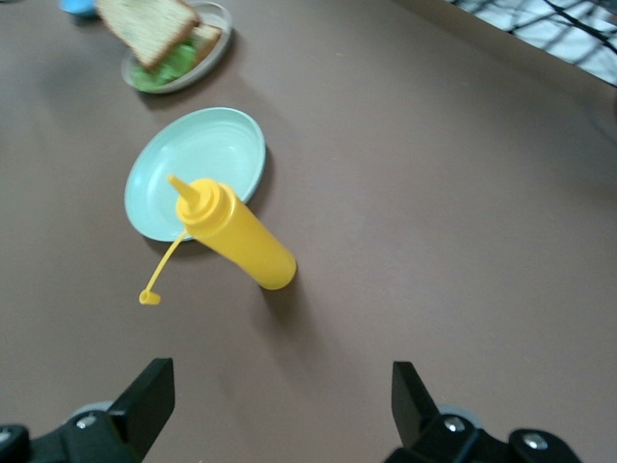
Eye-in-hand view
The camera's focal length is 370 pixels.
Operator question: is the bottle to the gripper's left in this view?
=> Yes.
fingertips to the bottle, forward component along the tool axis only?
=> 11.5 cm.
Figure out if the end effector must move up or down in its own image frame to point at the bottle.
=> Up.
